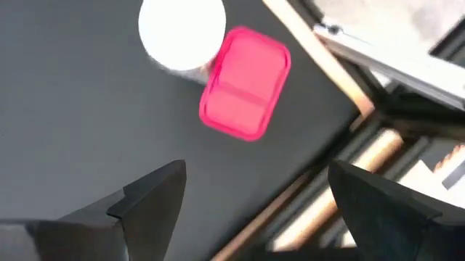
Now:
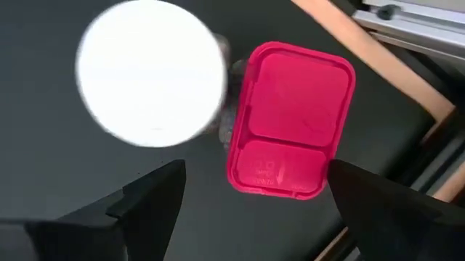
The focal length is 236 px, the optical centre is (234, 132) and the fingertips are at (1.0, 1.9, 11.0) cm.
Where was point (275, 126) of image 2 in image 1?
[235, 80]
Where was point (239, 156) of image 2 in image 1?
[209, 97]
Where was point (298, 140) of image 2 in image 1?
[248, 91]
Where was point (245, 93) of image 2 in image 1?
[219, 58]
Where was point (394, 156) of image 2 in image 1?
[331, 136]
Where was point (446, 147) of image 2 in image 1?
[360, 134]
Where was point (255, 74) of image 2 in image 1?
[228, 47]
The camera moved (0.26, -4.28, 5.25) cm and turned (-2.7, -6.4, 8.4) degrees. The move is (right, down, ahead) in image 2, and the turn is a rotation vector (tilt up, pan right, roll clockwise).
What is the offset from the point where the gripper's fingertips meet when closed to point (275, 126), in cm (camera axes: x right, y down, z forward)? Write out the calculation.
In image 1: (235, 80)
Lens distortion: small
Without the rotation = (235, 80) rotated by (2.7, 6.4, -8.4) degrees = (253, 66)
Disparity in y = 66 - 126 = -60 px
Pixels from centre = 66 - 132 = -66 px
Depth = (focal length × move down - pixels from centre × move ahead) / disparity = (236 × (-4.28) - (-66) × 5.25) / (-60) = (-1010.08 - (-346.5)) / (-60) = -663.58 / (-60) = 11.1 cm
Right of the camera = (x - centre x) × depth / focal length = (275 - 234) × 11.1 / 236 = 1.9 cm
Down from the camera = (y - centre y) × depth / focal length = (126 - 132) × 11.1 / 236 = -0.3 cm
Offset = (right, down, depth) - fingertips = (1.9, -0.3, 11.1) - (1.0, 1.9, 11.0) = (0.9, -2.2, 0.1) cm
Would the fingertips close on that exact spot? no
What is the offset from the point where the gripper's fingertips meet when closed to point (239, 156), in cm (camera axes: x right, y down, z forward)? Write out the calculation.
In image 1: (209, 97)
Lens distortion: small
Without the rotation = (209, 97) rotated by (2.7, 6.4, -8.4) degrees = (230, 88)
Disparity in y = 88 - 156 = -68 px
Pixels from centre = 88 - 132 = -44 px
Depth = (focal length × move down - pixels from centre × move ahead) / disparity = (236 × (-4.28) - (-44) × 5.25) / (-68) = (-1010.08 - (-231)) / (-68) = -779.08 / (-68) = 11.5 cm
Right of the camera = (x - centre x) × depth / focal length = (239 - 234) × 11.5 / 236 = 0.2 cm
Down from the camera = (y - centre y) × depth / focal length = (156 - 132) × 11.5 / 236 = 1.2 cm
Offset = (right, down, depth) - fingertips = (0.2, 1.2, 11.5) - (1.0, 1.9, 11.0) = (-0.8, -0.7, 0.5) cm
Would the fingertips close on that exact spot? maybe
